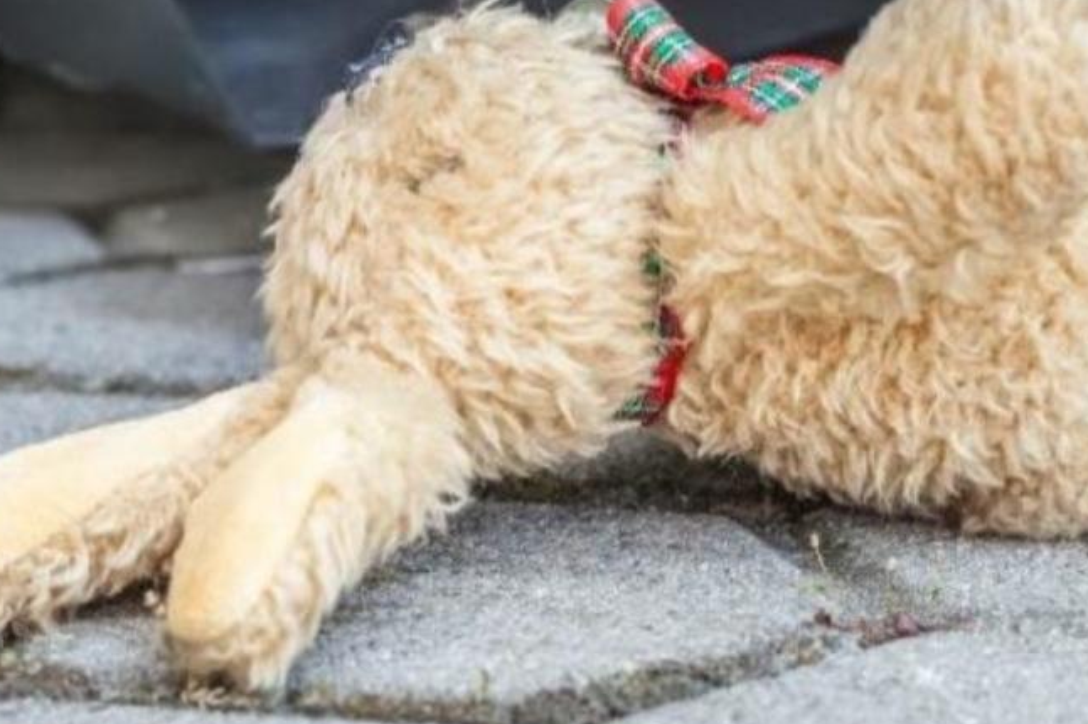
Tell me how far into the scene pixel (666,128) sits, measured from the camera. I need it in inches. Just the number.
42.6
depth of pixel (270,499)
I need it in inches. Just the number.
38.8
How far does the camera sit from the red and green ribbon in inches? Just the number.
42.7
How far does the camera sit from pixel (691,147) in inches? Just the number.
42.0
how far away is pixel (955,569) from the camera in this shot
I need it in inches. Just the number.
41.8
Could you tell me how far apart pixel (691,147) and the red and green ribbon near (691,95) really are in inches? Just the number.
0.9
